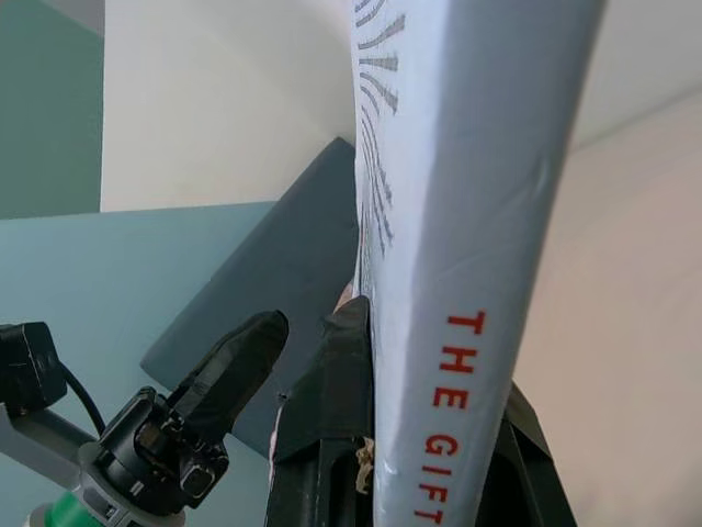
- farther one between the spot at [438, 64] and the spot at [207, 382]: spot at [207, 382]
- the spot at [207, 382] / the spot at [395, 317] distance (m): 0.184
- estimated depth of the spot at [395, 317] (m): 0.066
- distance to the spot at [25, 382] minus distance to the spot at [525, 247] (m): 0.175
- range to the spot at [488, 175] (m): 0.058
- point-to-point distance the spot at [484, 178]–the spot at [438, 64] (m): 0.016
- the spot at [484, 178] depth (from camera) (m): 0.058
